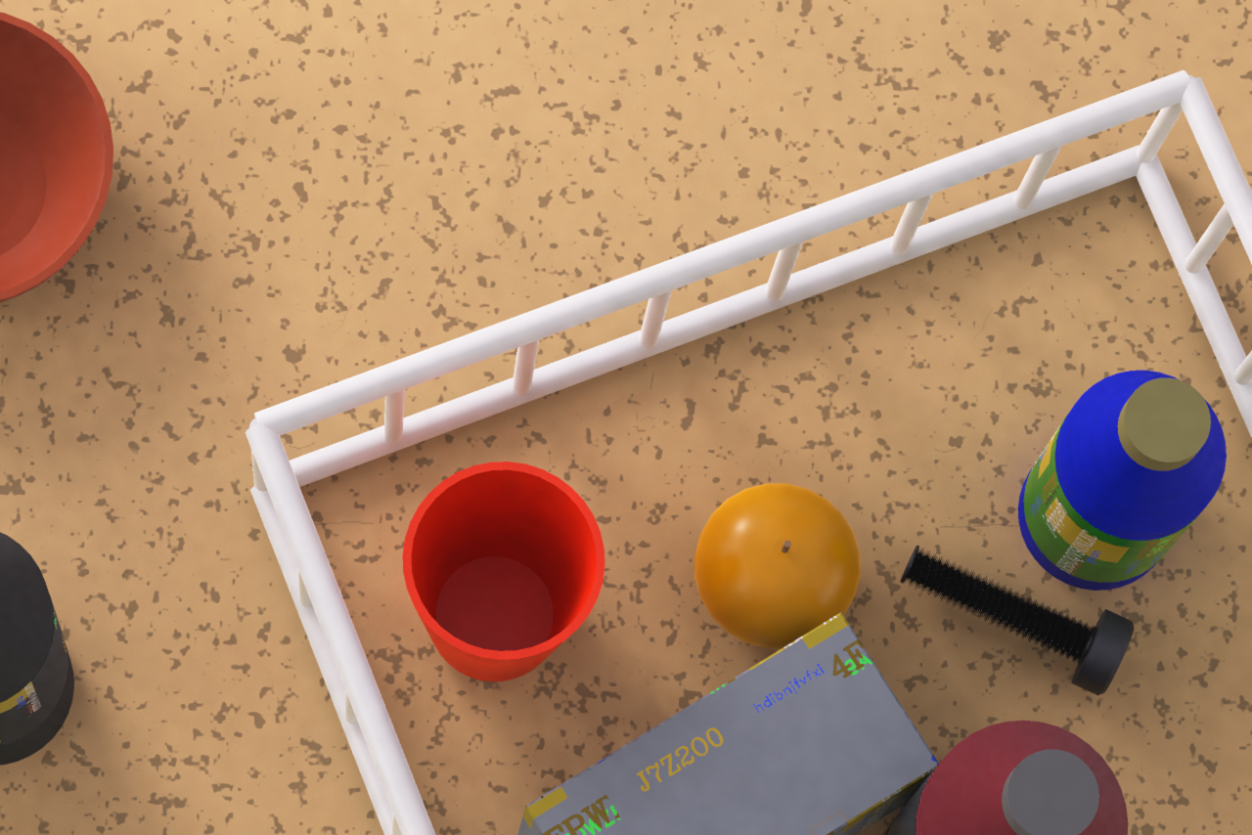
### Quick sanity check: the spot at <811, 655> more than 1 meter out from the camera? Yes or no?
Yes.

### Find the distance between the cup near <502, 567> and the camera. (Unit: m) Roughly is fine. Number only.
1.6

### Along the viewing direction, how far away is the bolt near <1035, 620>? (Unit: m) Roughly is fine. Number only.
1.6

